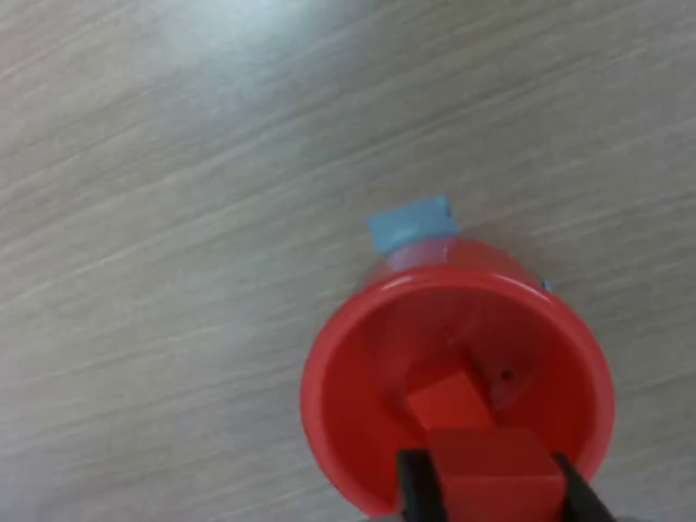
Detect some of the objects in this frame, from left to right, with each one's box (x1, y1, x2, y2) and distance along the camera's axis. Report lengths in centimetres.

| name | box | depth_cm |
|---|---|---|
| red cup | [301, 236, 614, 515] | 26.7 |
| blue tape piece | [368, 196, 460, 254] | 26.9 |

